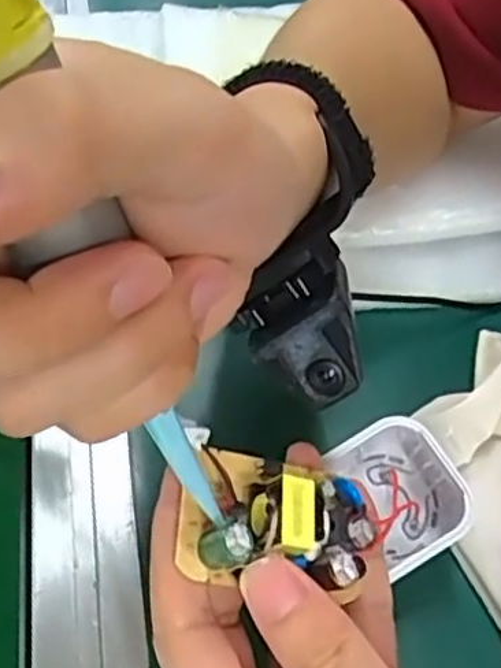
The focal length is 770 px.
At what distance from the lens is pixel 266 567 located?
22.3 cm

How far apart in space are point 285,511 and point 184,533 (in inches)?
1.19

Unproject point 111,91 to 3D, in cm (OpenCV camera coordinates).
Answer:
(-2.1, -3.7, 11.1)

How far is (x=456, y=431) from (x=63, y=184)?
230 mm

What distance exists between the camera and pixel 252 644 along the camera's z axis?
0.250m

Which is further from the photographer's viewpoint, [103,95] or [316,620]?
[316,620]

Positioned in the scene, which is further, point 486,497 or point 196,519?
point 486,497

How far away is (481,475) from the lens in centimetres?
30.3

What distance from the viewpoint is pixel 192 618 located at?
0.226 metres

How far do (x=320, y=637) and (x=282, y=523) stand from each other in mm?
29

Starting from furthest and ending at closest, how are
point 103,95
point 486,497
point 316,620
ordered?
1. point 486,497
2. point 316,620
3. point 103,95

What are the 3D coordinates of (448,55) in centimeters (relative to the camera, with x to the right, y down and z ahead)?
(8.6, -12.1, 32.7)

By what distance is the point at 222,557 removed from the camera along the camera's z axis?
23.2 centimetres

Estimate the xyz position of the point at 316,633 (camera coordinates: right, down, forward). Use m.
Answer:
(0.017, 0.077, 0.217)

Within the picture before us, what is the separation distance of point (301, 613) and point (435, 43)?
0.236 metres

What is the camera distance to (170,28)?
42.9cm

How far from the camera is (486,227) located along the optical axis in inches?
14.66

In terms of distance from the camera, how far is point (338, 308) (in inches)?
8.80

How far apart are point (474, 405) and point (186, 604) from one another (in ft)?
0.455

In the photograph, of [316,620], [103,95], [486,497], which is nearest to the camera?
[103,95]

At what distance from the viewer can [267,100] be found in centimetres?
21.3

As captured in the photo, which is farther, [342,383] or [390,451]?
[390,451]
